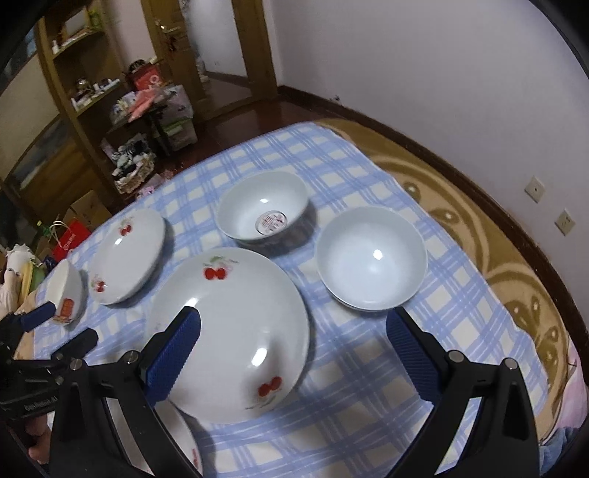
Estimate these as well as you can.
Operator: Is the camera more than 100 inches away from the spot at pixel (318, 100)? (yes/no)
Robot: no
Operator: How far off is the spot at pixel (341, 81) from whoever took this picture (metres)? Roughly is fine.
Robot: about 1.18 metres
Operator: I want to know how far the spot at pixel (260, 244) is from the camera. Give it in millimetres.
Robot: about 246 millimetres
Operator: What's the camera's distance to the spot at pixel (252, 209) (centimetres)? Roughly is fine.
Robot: about 31 centimetres
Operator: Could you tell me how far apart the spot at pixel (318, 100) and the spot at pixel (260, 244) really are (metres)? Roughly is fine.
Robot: about 1.67 metres
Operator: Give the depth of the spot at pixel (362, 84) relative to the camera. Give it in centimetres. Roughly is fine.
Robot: about 105 centimetres
